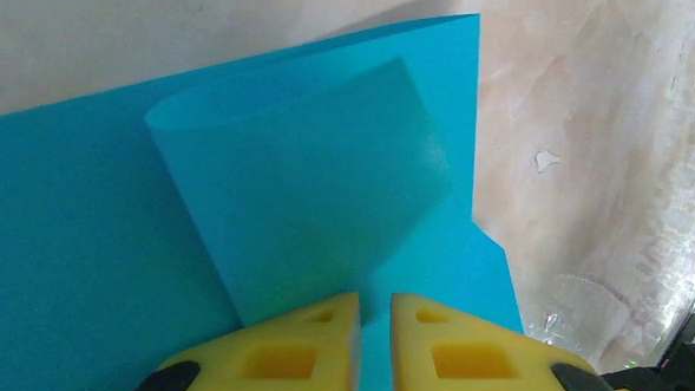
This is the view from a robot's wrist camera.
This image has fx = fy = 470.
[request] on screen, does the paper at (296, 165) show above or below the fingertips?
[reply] above
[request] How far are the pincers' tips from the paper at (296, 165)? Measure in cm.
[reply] 3.9cm
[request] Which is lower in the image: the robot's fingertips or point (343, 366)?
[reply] point (343, 366)
